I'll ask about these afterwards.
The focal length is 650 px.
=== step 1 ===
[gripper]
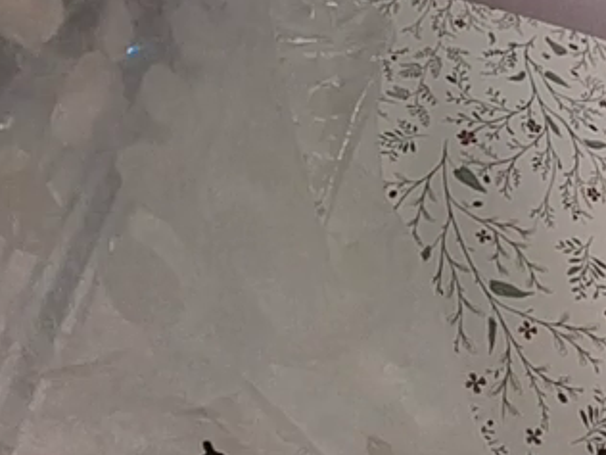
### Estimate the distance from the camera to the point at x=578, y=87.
Somewhere near 635 millimetres.

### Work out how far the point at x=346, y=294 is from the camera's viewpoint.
About 453 millimetres from the camera.

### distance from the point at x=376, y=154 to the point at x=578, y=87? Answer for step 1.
I'd say 259 millimetres.

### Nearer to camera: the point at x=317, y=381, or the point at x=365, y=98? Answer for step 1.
Looks like the point at x=317, y=381.

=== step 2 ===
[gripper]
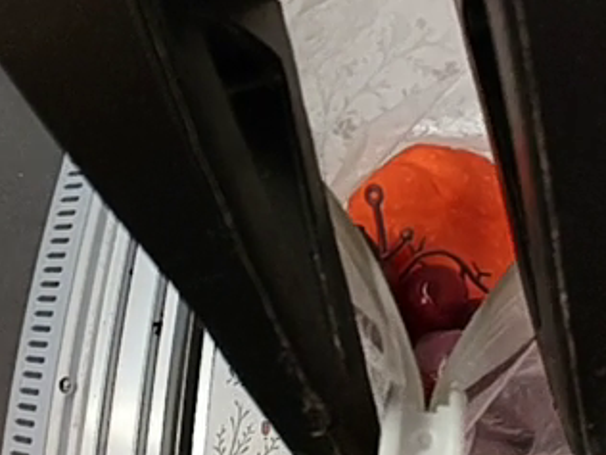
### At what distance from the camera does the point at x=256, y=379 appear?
About 74 millimetres from the camera.

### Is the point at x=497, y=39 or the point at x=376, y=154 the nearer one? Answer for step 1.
It's the point at x=376, y=154.

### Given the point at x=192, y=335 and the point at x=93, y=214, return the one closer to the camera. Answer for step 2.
The point at x=192, y=335, I think.

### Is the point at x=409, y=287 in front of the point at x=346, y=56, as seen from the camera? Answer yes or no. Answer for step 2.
Yes.

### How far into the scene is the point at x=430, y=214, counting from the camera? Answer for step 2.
It's 233 millimetres away.

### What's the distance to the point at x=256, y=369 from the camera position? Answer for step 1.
It's about 389 millimetres away.

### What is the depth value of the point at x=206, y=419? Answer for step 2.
Looks like 372 millimetres.

